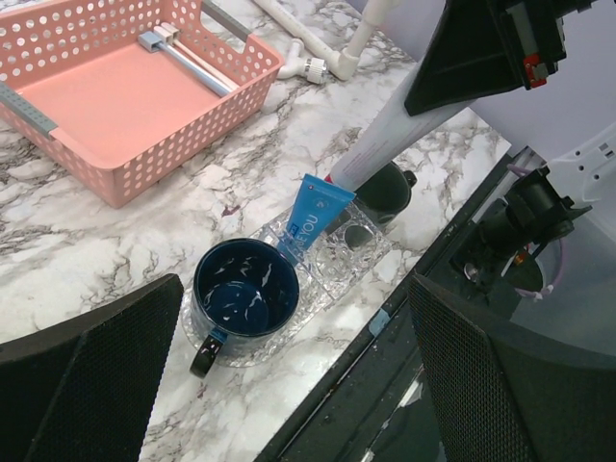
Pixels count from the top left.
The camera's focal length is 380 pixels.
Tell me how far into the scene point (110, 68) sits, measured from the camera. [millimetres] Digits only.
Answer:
494
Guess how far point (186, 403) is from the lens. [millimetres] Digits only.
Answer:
336
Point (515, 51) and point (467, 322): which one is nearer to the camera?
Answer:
point (467, 322)
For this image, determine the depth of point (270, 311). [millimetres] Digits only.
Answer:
376
